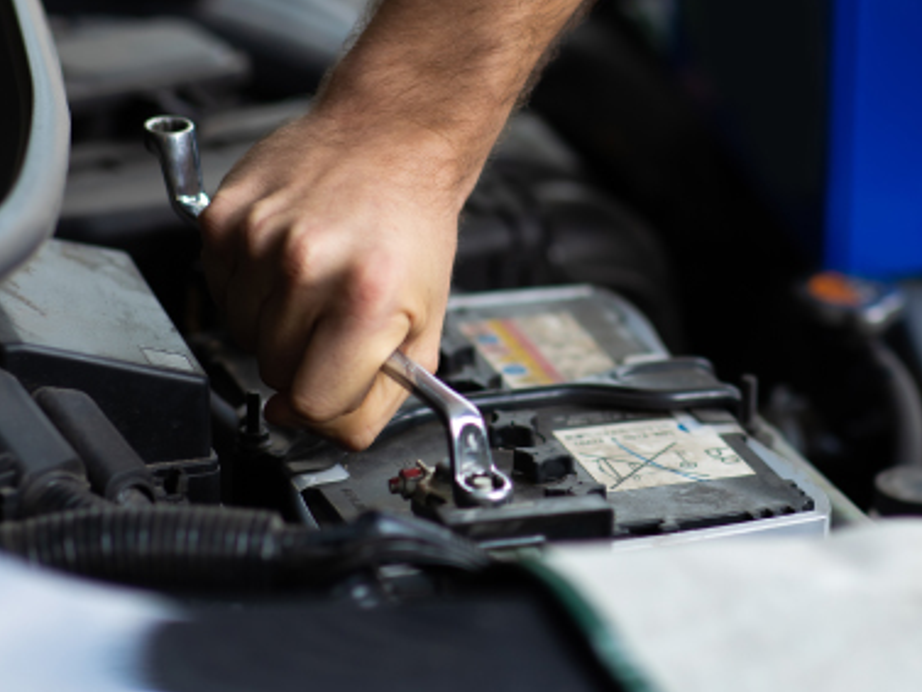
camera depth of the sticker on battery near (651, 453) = 89.2 centimetres.
